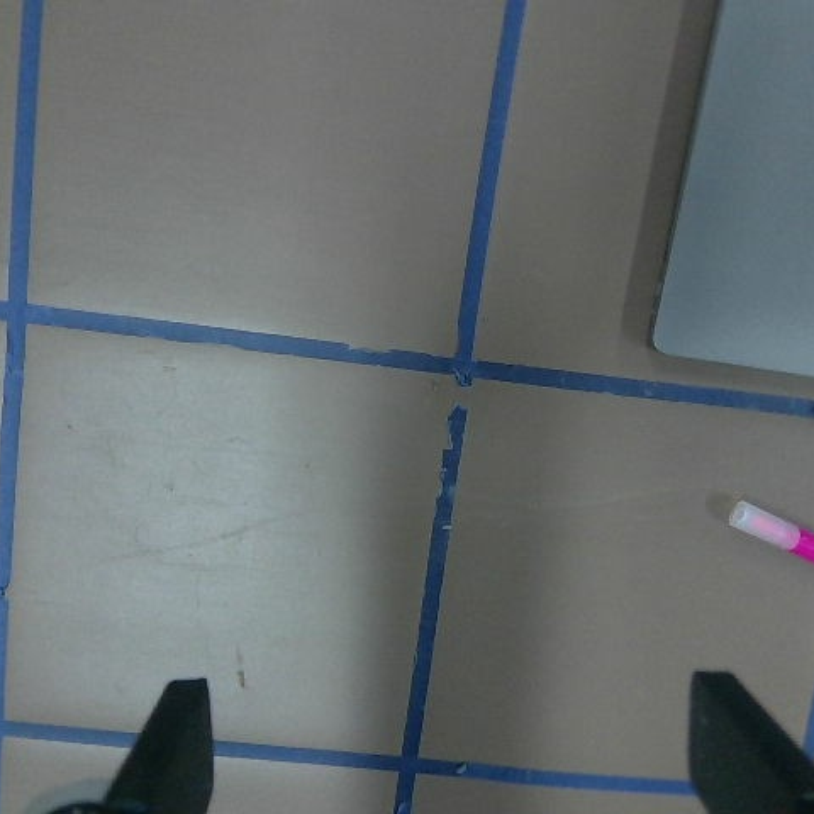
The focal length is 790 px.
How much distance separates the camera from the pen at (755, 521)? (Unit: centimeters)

44.2 cm

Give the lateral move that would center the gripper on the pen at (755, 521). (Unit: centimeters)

right 19.4 cm

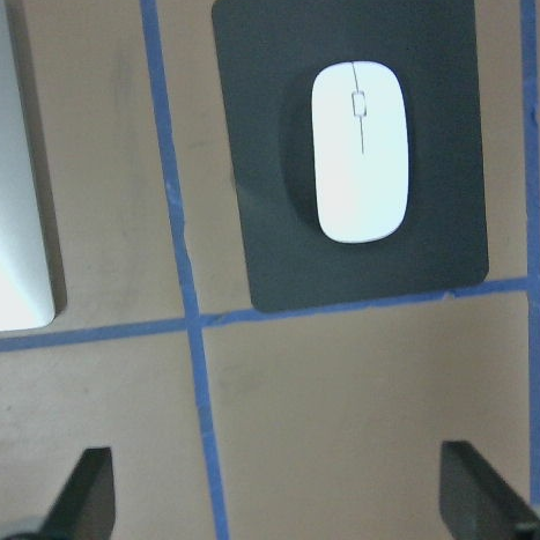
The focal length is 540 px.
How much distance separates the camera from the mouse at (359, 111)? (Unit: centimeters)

32.6 cm

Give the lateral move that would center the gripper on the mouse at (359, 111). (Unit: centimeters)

right 6.4 cm

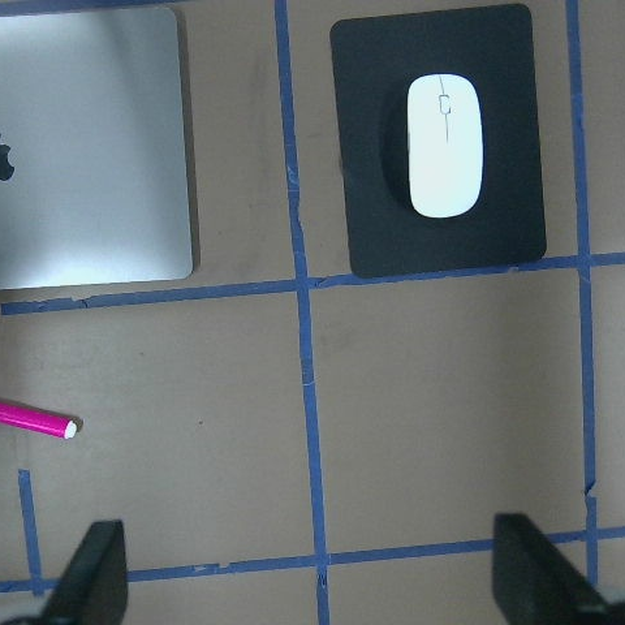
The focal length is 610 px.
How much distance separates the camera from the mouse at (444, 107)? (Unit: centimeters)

47.2 cm

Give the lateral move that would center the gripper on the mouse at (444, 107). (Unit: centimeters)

right 13.1 cm

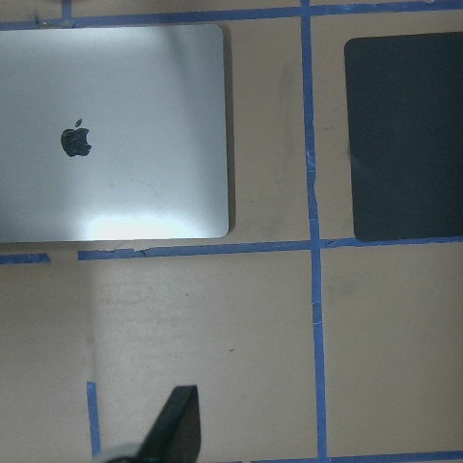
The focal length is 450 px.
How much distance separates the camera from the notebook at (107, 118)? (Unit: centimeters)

45.7 cm

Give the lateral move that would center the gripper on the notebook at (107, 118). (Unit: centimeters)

left 20.8 cm

